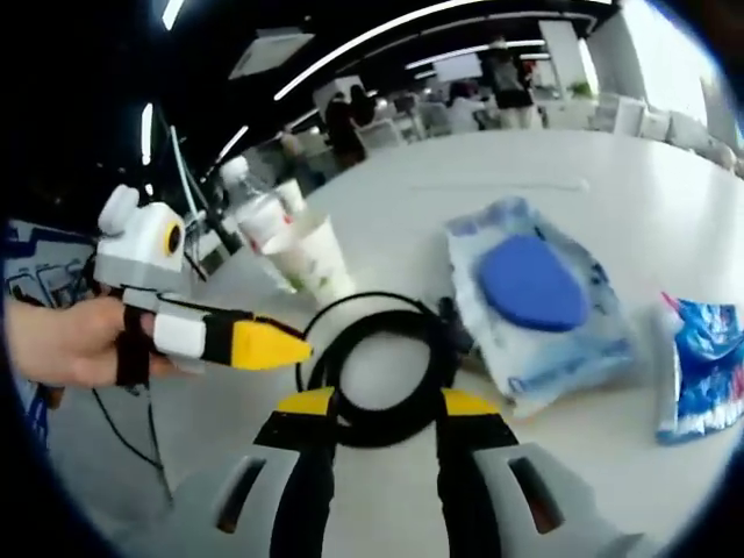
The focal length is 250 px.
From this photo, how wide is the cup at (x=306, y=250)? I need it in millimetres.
56 mm

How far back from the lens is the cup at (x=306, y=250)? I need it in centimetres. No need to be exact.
20 cm

